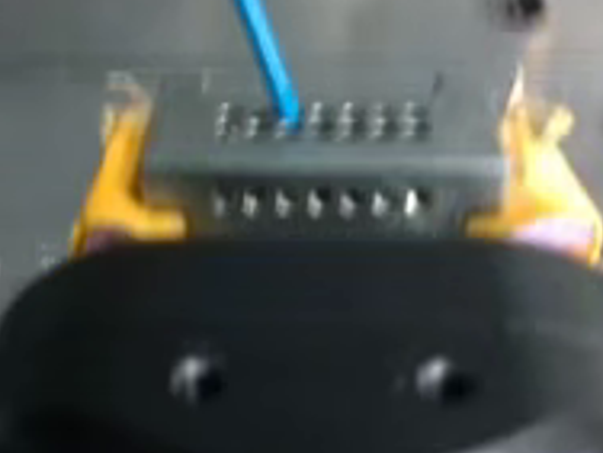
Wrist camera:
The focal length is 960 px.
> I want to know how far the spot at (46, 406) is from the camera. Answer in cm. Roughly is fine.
I'd estimate 8 cm.
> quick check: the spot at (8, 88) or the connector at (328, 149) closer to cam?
The connector at (328, 149).
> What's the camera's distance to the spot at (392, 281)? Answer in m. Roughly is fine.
That's 0.09 m.
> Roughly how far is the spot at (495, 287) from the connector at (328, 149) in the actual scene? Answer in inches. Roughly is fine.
roughly 2 in
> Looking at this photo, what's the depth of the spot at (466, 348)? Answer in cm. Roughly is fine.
Maybe 8 cm.
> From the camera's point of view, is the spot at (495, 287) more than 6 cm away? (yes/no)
yes
